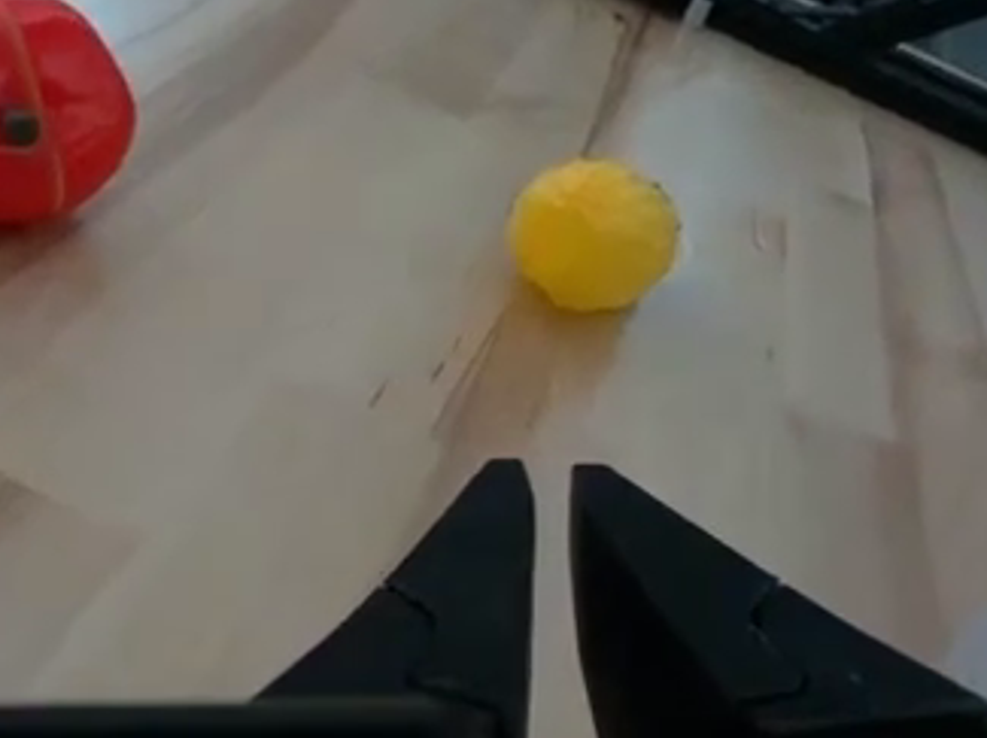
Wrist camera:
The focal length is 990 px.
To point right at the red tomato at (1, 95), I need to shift 0.115m left and 0.034m up.
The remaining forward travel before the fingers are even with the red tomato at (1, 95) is 0.132m.
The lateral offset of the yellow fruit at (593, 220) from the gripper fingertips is 0.027m right.
